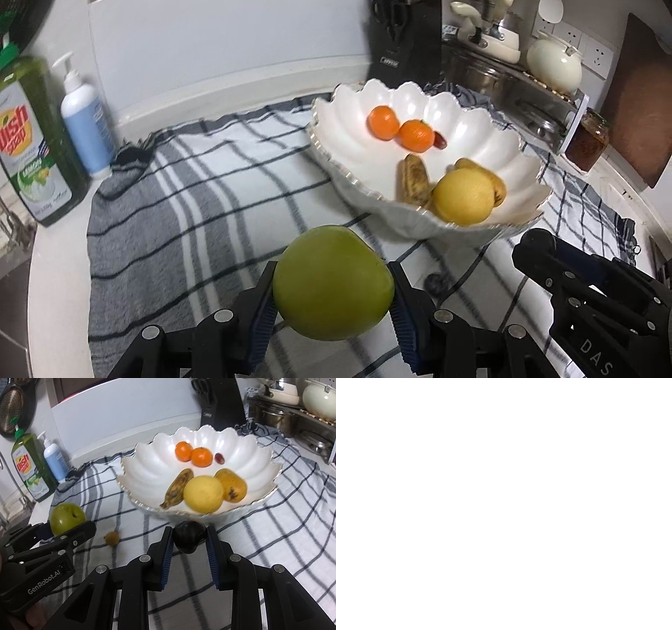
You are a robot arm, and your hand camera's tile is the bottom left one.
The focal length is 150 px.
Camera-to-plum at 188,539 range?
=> 10.8 cm
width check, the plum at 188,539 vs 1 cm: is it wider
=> yes
